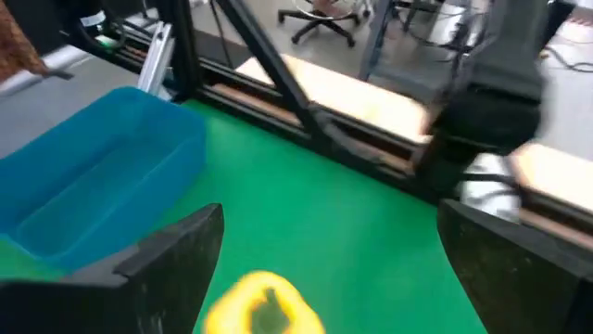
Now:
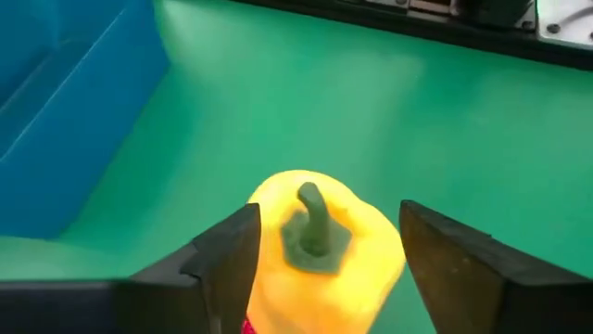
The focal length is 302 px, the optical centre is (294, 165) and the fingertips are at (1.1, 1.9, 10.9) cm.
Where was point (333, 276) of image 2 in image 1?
out of view
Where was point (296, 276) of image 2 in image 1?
out of view
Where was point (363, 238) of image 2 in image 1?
[297, 327]
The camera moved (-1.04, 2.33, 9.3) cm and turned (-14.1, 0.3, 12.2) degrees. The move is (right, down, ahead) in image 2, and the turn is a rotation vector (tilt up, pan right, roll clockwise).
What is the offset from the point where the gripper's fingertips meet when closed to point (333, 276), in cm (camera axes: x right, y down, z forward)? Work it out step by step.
Same point in image 1: out of view, so can't triangulate
Estimated depth: about 11.4 cm
Right of the camera = (x - centre x) * depth / focal length = (333 - 294) * 11.4 / 302 = 1.5 cm
Down from the camera = (y - centre y) * depth / focal length = (276 - 165) * 11.4 / 302 = 4.2 cm
From the fingertips = (right, down, depth) - fingertips = (1.5, 4.2, 11.4) - (1.1, 1.9, 10.9) = (0.4, 2.3, 0.5) cm
Between the fingers? no
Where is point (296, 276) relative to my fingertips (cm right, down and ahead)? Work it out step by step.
Same point in image 1: out of view, so can't triangulate
Estimated depth: about 11.3 cm
Right of the camera = (x - centre x) * depth / focal length = (296 - 294) * 11.3 / 302 = 0.1 cm
Down from the camera = (y - centre y) * depth / focal length = (276 - 165) * 11.3 / 302 = 4.2 cm
From the fingertips = (right, down, depth) - fingertips = (0.1, 4.2, 11.3) - (1.1, 1.9, 10.9) = (-1.0, 2.3, 0.4) cm
Between the fingers? no
